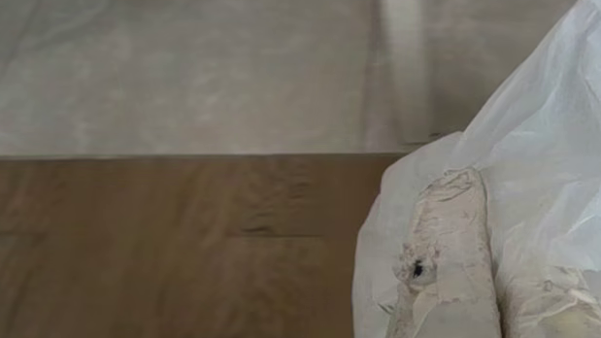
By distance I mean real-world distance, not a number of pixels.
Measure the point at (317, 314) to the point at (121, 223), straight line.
31.6 cm

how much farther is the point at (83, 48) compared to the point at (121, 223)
23.6 cm

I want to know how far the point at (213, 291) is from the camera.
83.4 cm

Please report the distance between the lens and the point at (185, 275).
85.9 cm

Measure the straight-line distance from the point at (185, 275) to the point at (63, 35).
55.0 cm

